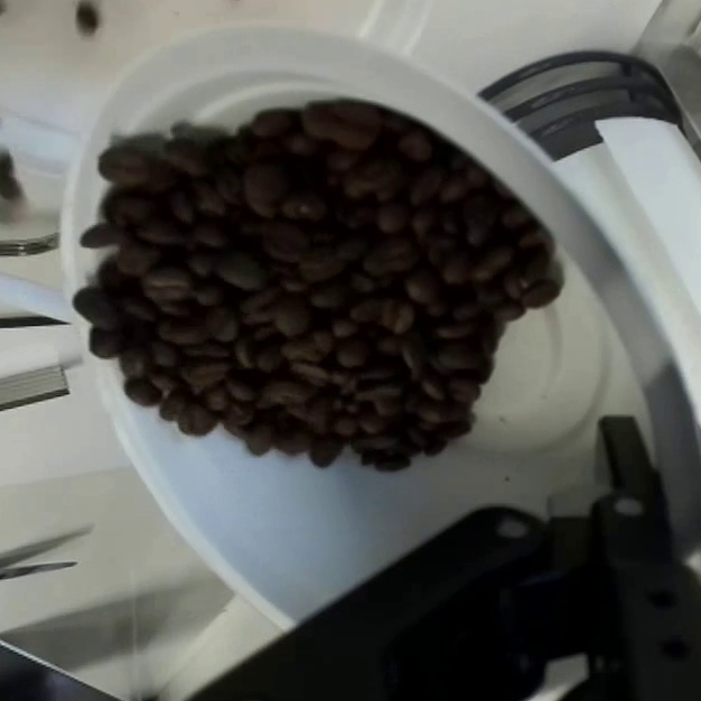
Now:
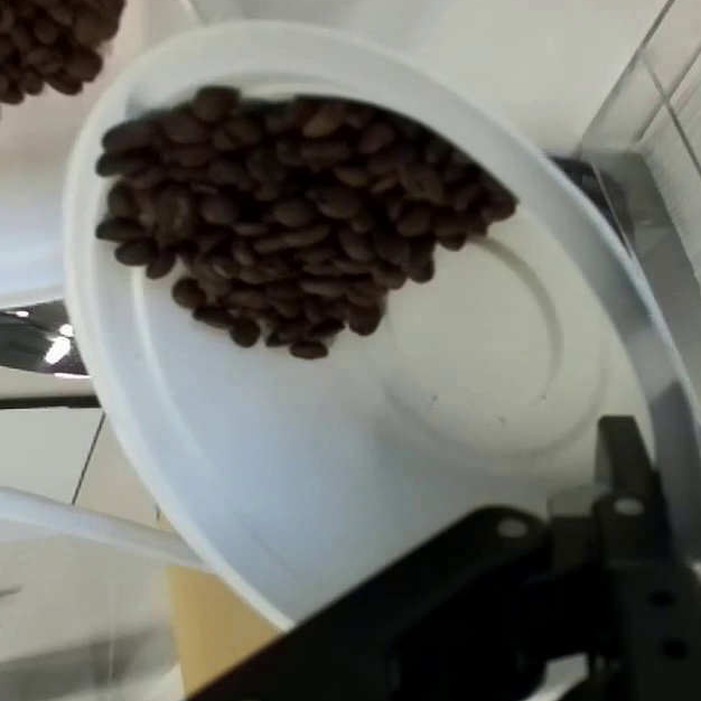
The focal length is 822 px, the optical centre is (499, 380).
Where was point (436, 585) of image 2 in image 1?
on the gripper
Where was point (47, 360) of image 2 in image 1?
hidden
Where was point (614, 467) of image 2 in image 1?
on the gripper
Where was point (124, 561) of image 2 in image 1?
hidden
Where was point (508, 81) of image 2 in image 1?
out of view
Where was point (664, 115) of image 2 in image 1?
out of view
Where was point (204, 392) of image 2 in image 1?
hidden
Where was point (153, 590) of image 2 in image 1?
hidden
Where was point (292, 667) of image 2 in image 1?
on the gripper
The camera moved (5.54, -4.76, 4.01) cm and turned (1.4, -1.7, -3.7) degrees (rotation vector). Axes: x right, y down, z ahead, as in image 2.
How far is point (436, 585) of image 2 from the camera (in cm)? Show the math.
Match in image 1: it moves with the camera, so can't triangulate
Depth by eye ≈ 10.6 cm
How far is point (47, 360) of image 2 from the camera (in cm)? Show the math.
Match in image 1: hidden, so can't triangulate
Depth by eye ≈ 35.9 cm
